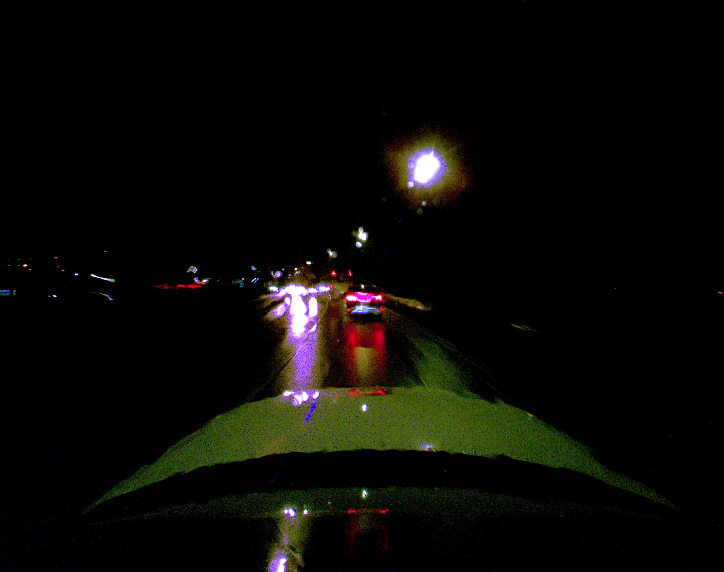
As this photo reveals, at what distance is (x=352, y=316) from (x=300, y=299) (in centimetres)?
2391

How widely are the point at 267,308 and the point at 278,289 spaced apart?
595 inches

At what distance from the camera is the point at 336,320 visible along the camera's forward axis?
11.6m

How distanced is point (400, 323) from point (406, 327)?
3.57ft

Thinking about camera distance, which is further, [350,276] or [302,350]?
[350,276]

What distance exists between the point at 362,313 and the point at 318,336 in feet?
11.2

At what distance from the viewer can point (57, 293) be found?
11.4 m

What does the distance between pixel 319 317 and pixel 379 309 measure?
10.9ft

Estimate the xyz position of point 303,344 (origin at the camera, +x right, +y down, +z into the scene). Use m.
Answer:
(-1.75, 1.61, 7.39)

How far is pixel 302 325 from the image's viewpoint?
412 inches

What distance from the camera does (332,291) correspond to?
30.3 meters

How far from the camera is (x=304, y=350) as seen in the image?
6.62 metres

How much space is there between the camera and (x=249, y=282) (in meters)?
35.2

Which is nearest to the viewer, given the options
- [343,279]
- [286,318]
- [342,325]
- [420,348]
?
[420,348]

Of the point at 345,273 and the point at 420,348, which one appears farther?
the point at 345,273

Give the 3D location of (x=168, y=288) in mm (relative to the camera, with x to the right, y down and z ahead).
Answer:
(-18010, 399, 24608)

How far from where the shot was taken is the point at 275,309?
1961 cm

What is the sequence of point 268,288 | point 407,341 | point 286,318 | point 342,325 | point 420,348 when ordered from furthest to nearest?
point 268,288
point 286,318
point 342,325
point 407,341
point 420,348

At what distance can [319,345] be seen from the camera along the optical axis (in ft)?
23.5

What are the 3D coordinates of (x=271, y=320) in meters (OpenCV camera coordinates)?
(-4.56, 1.69, 12.95)

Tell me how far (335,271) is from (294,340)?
75.8ft

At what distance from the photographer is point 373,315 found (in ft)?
37.8

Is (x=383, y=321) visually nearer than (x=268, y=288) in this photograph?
Yes
